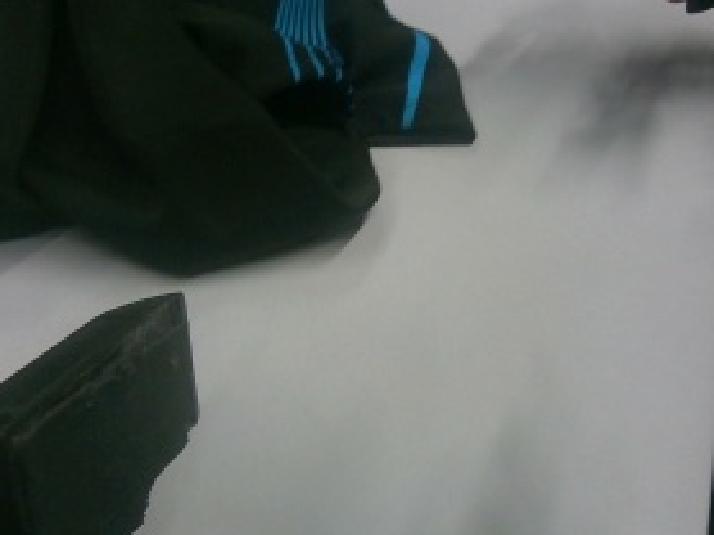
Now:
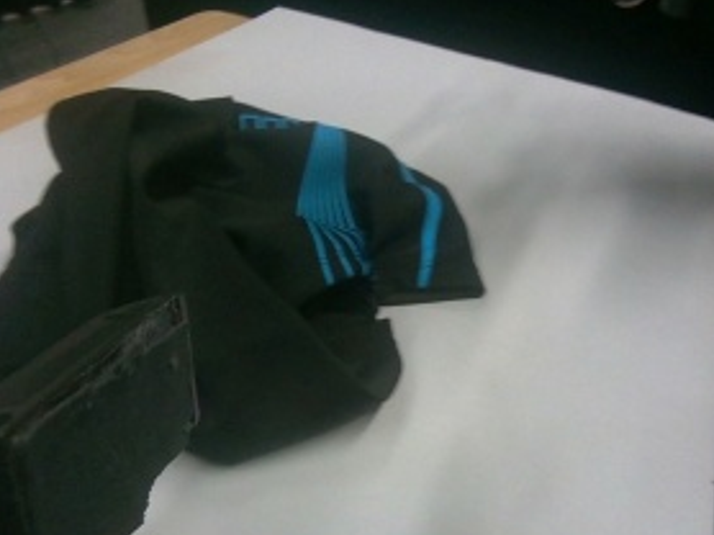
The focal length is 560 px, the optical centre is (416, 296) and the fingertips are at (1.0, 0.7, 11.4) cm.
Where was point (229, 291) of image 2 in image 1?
[182, 78]
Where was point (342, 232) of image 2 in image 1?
[317, 47]
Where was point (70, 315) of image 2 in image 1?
out of view
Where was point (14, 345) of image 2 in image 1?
out of view
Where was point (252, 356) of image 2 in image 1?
[207, 147]
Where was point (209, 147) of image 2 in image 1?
out of view
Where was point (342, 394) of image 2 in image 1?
[314, 206]
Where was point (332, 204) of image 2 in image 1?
[309, 25]
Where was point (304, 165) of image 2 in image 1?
out of view
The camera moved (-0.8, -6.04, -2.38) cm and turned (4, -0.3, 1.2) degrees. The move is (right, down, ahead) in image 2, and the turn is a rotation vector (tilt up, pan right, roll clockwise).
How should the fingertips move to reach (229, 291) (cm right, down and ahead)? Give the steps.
Match in image 1: (182, 78)
Lens distortion: small
Without the rotation = (182, 78) rotated by (-4, 0.3, -1.2) degrees = (187, 127)
Parallax in y = 127 - 291 = -164 px
Pixels from centre = 127 - 296 = -169 px
Depth = (focal length × move down - pixels from centre × move ahead) / parallax = (560 × (-6.04) - (-169) × (-2.38)) / (-164) = (-3382.4 - 402.22) / (-164) = -3784.62 / (-164) = 23.1 cm
Right of the camera = (x - centre x) × depth / focal length = (229 - 416) × 23.1 / 560 = -7.7 cm
Down from the camera = (y - centre y) × depth / focal length = (291 - 296) × 23.1 / 560 = -0.2 cm
Offset = (right, down, depth) - fingertips = (-7.7, -0.2, 23.1) - (1.0, 0.7, 11.4) = (-8.7, -0.9, 11.7) cm
Between the fingers? no
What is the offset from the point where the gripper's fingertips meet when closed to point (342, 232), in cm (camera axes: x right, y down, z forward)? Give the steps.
Match in image 1: (317, 47)
Lens distortion: small
Without the rotation = (317, 47) rotated by (-4, 0.3, -1.2) degrees = (318, 95)
Parallax in y = 95 - 232 = -137 px
Pixels from centre = 95 - 296 = -201 px
Depth = (focal length × move down - pixels from centre × move ahead) / parallax = (560 × (-6.04) - (-201) × (-2.38)) / (-137) = (-3382.4 - 478.38) / (-137) = -3860.78 / (-137) = 28.2 cm
Right of the camera = (x - centre x) × depth / focal length = (342 - 416) × 28.2 / 560 = -3.7 cm
Down from the camera = (y - centre y) × depth / focal length = (232 - 296) × 28.2 / 560 = -3.2 cm
Offset = (right, down, depth) - fingertips = (-3.7, -3.2, 28.2) - (1.0, 0.7, 11.4) = (-4.7, -3.9, 16.8) cm
Between the fingers? no
